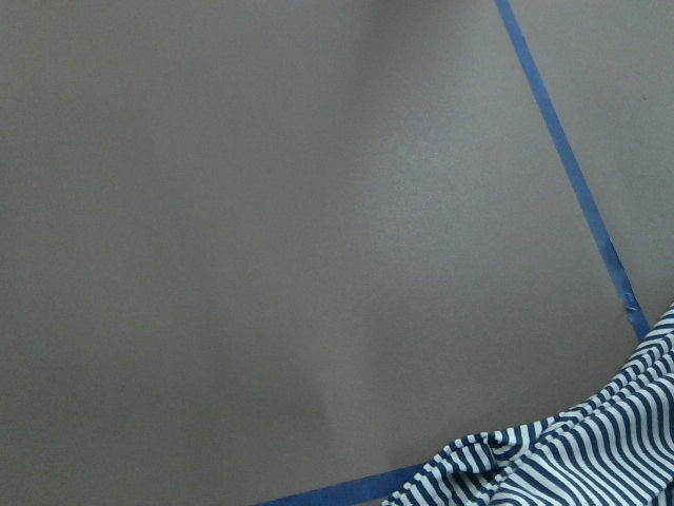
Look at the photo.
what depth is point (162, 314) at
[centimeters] roughly 23.8 cm
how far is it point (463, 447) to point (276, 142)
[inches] roughly 7.3 in
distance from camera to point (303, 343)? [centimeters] roughly 24.1 cm
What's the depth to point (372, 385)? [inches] roughly 9.4 in
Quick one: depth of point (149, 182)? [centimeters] roughly 26.1 cm
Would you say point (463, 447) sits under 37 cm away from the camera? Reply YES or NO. YES
